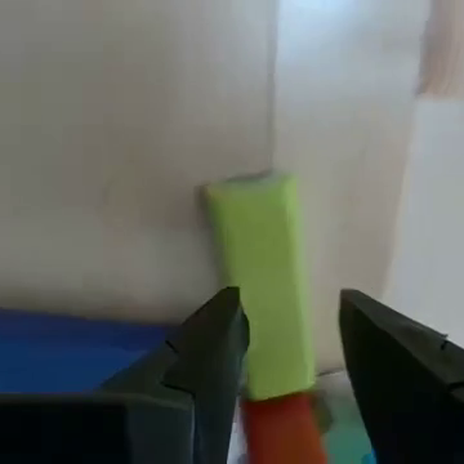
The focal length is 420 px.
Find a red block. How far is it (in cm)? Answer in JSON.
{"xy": [282, 438], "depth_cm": 14.1}
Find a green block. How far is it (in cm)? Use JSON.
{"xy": [254, 205], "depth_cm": 11.8}
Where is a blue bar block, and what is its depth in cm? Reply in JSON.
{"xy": [36, 352], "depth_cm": 12.4}
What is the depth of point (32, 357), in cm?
12.4
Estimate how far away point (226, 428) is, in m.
0.084
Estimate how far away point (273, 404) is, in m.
0.150
